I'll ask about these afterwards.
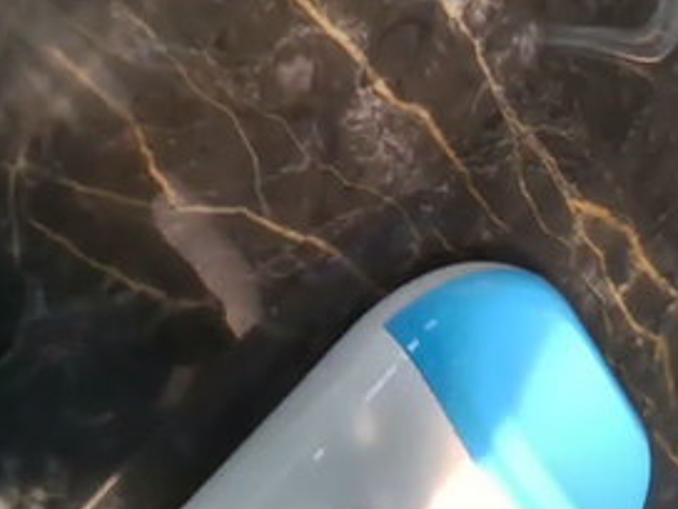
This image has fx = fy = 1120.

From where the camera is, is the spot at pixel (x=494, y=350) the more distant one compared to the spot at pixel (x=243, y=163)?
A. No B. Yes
B.
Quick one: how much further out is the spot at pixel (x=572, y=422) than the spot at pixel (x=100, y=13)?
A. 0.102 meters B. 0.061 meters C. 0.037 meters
A.
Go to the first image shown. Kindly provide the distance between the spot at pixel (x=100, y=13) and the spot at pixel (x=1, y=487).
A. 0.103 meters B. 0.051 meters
A.
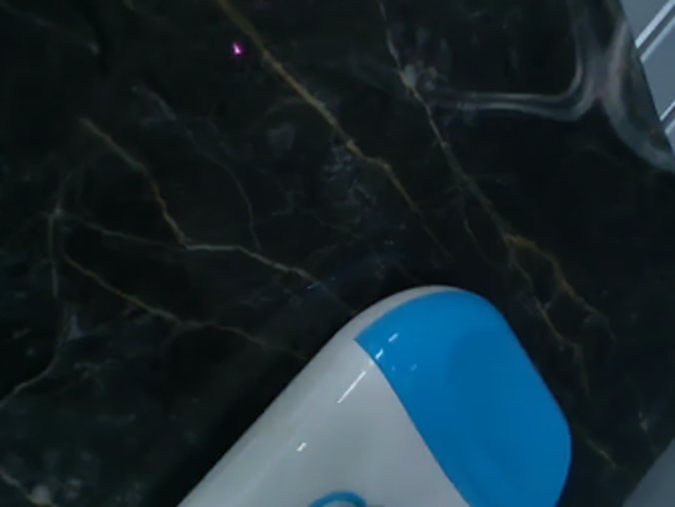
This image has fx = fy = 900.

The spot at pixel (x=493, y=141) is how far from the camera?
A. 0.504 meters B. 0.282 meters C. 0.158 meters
B.
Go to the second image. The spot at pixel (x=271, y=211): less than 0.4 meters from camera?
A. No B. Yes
B.
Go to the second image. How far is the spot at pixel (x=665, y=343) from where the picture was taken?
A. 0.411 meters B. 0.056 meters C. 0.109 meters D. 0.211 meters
A.
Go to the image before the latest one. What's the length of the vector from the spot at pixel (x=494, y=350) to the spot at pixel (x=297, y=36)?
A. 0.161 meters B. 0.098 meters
B.
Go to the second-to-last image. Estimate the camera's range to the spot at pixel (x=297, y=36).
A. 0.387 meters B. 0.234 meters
B.
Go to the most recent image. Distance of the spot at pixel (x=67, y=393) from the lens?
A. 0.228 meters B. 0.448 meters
A.
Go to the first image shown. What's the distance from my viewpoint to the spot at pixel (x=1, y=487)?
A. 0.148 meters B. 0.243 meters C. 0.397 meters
B.
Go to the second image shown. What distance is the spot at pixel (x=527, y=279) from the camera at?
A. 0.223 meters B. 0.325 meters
B.
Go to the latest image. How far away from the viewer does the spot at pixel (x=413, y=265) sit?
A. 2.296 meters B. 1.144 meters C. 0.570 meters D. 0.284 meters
D.
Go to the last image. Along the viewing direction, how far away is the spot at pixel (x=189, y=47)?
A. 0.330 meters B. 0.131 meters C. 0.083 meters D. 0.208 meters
D.
